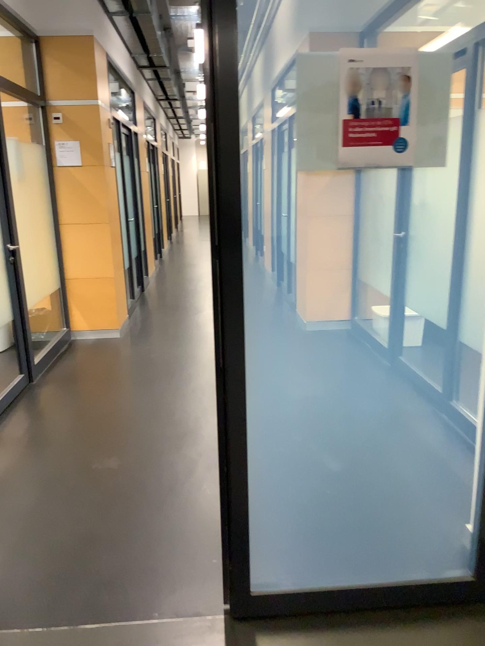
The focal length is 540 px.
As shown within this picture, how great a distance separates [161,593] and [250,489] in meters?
0.61

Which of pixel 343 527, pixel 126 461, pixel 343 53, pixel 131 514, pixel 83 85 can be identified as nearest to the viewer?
pixel 343 53

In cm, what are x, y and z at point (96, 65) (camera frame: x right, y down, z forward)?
(-124, -213, 455)

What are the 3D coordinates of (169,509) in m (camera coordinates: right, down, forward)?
(-0.32, 0.87, 2.39)

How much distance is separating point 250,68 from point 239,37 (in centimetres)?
8

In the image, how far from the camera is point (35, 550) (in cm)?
215

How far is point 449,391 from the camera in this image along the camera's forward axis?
63.6 inches

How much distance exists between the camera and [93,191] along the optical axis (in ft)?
15.6

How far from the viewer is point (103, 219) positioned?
480 cm

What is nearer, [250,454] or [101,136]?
[250,454]

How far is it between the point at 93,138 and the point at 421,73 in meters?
3.82

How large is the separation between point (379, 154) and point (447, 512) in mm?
1144

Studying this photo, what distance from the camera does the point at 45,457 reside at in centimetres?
289

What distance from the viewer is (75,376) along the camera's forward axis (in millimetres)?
4082

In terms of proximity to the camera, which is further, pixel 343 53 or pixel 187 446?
pixel 187 446

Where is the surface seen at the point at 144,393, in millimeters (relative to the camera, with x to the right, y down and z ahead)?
(-675, 539, 3709)

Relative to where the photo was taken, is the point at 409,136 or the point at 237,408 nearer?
the point at 409,136

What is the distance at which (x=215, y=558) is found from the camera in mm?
2082

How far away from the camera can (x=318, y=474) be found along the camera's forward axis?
5.47 ft

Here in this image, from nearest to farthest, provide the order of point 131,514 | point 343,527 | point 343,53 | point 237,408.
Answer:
point 343,53
point 237,408
point 343,527
point 131,514

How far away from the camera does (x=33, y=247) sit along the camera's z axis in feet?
12.7

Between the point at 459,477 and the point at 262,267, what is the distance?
0.91m

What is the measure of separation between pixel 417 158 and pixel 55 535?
1997mm
